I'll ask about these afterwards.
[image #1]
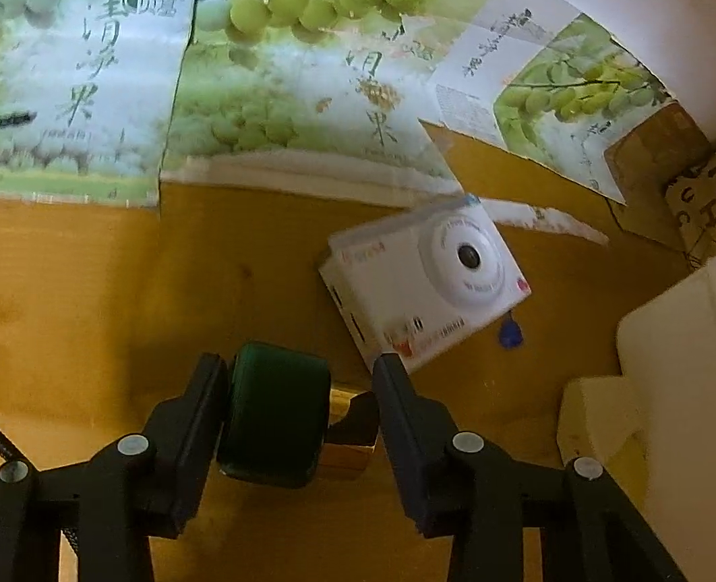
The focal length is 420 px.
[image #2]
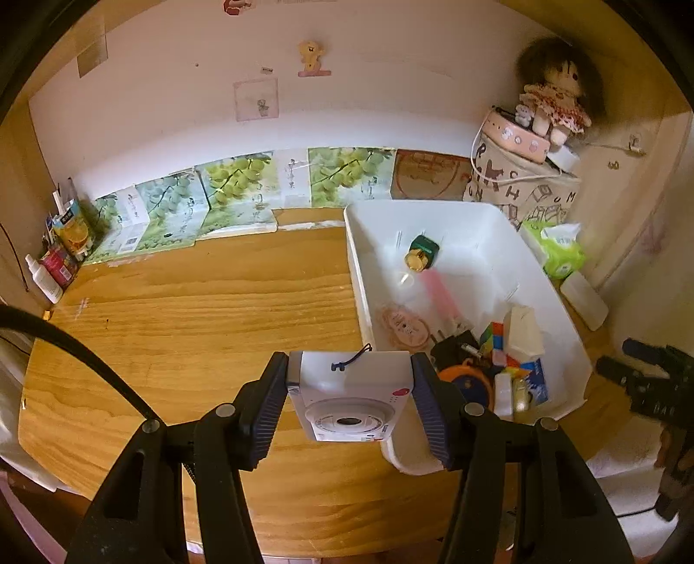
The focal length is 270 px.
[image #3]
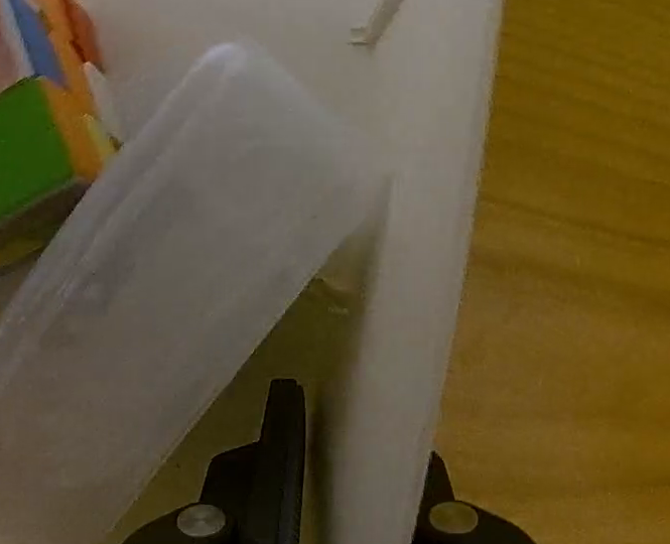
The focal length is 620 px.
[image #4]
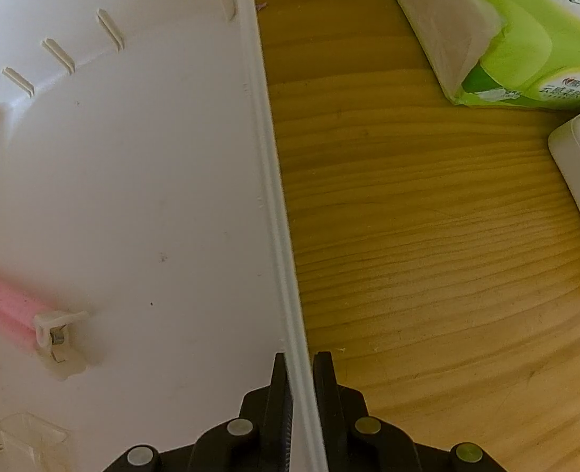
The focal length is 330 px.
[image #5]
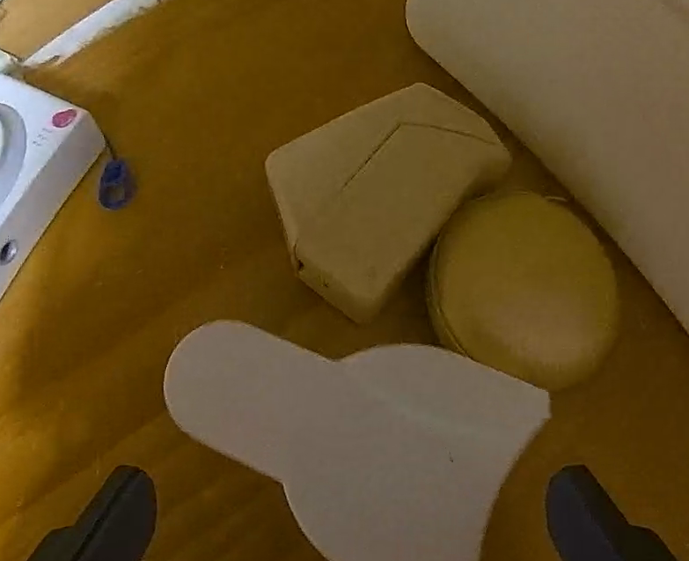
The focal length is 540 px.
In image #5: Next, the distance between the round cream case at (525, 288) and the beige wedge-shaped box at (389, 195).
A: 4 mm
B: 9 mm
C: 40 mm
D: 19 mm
C
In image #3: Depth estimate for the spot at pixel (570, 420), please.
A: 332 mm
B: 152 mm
B
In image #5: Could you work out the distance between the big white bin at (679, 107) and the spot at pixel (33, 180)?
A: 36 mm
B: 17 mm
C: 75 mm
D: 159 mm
D
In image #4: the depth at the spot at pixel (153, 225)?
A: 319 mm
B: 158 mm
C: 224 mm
B
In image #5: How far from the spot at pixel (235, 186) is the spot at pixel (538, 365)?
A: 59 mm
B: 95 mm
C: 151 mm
B
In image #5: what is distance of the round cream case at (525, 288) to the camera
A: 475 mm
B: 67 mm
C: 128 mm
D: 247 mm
C
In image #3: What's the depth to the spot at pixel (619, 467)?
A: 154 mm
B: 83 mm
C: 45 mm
A
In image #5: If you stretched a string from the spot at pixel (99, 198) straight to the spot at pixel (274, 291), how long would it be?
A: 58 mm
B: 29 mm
A
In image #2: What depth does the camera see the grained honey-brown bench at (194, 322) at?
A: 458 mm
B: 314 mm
B
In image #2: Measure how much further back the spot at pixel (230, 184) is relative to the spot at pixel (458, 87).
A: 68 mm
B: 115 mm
B
